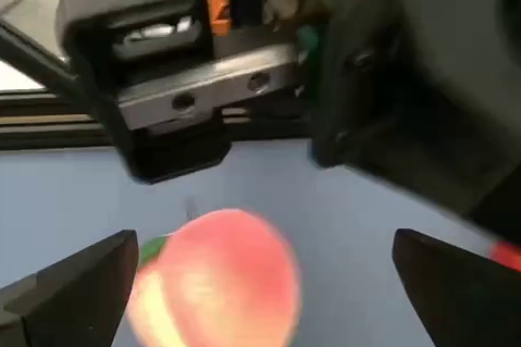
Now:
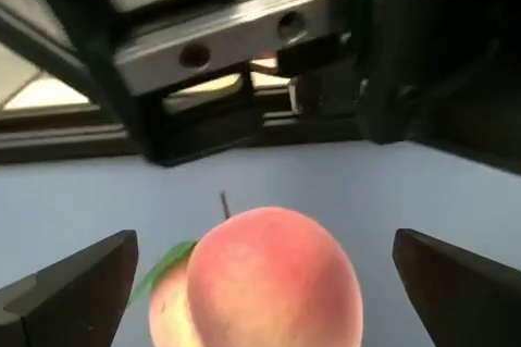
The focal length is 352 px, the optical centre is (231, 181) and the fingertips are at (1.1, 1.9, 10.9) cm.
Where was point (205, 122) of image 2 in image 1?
[184, 144]
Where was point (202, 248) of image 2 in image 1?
[176, 246]
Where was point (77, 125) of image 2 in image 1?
[33, 114]
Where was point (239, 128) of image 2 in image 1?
[212, 151]
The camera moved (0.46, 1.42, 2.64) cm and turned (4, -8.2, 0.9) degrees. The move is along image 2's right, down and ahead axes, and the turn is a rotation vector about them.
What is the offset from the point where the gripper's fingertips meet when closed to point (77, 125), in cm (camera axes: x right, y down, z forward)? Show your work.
Same point in image 1: (33, 114)
Lens distortion: small
Corrected for the turn = (33, 114) rotated by (-4, 8.2, -0.9) degrees = (96, 145)
Shift in y = 145 - 125 = 20 px
Pixels from centre = 145 - 181 = -36 px
Depth = (focal length * move down - pixels from centre * move ahead) / shift = (352 * 1.42 - (-36) * 2.64) / 20 = (499.84 - (-95.04)) / 20 = 594.88 / 20 = 29.7 cm
Right of the camera = (x - centre x) * depth / focal length = (77 - 231) * 29.7 / 352 = -13.0 cm
Down from the camera = (y - centre y) * depth / focal length = (125 - 181) * 29.7 / 352 = -4.7 cm
From the fingertips = (right, down, depth) - fingertips = (-13.0, -4.7, 29.7) - (1.1, 1.9, 10.9) = (-14.1, -6.6, 18.8) cm
Is that point where the fingertips would close? no
